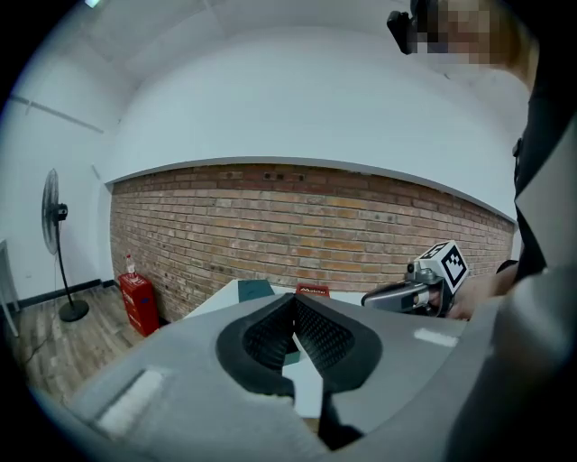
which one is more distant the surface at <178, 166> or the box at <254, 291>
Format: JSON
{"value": "surface at <178, 166>"}
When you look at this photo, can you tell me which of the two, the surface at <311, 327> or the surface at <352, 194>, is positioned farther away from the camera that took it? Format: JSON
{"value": "surface at <352, 194>"}
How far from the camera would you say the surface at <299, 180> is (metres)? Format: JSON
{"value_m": 0.730}
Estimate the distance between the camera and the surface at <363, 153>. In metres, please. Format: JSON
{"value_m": 0.549}
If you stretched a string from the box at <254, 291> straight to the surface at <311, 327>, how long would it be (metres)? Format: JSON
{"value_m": 0.541}
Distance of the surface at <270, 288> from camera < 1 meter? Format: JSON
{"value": true}
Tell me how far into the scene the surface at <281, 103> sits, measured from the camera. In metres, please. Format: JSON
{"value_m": 0.581}
